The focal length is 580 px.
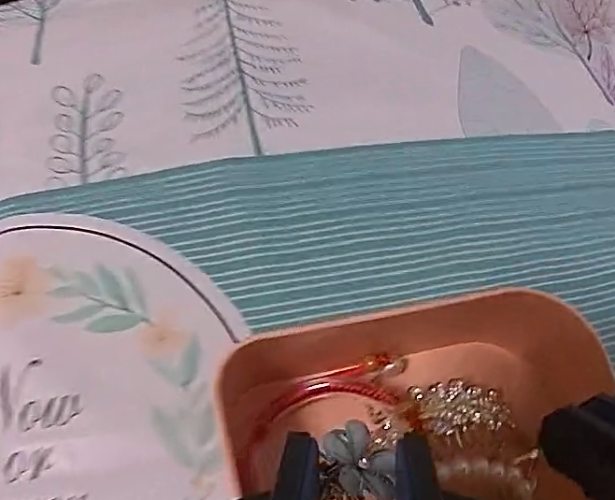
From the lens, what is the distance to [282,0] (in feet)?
1.036

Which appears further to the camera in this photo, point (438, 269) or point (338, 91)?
point (338, 91)

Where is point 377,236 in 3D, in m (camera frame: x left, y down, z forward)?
(-0.029, -0.006, 0.241)

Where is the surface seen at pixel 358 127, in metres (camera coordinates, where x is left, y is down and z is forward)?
(-0.024, -0.059, 0.271)

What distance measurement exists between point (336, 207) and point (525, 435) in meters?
0.123

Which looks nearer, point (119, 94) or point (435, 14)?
point (119, 94)

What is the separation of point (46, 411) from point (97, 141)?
126 millimetres

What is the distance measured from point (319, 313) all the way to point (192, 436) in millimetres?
68

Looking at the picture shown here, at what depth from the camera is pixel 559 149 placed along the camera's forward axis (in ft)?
0.913

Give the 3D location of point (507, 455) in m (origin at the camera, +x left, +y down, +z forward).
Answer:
(-0.070, 0.072, 0.184)

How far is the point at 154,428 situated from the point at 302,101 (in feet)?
0.546

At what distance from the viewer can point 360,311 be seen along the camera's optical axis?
224 mm

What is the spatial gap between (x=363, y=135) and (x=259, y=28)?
93 mm

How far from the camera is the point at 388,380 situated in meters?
0.208

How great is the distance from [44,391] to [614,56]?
587 mm

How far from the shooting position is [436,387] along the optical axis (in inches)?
7.62

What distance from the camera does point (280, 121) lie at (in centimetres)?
26.7

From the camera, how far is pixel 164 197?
243 millimetres

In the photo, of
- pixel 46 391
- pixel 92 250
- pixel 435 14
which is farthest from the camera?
pixel 435 14

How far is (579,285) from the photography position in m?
0.238

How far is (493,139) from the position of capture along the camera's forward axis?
27.6 cm

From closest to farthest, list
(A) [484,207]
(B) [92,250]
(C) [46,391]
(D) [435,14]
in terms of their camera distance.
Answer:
(C) [46,391] → (B) [92,250] → (A) [484,207] → (D) [435,14]
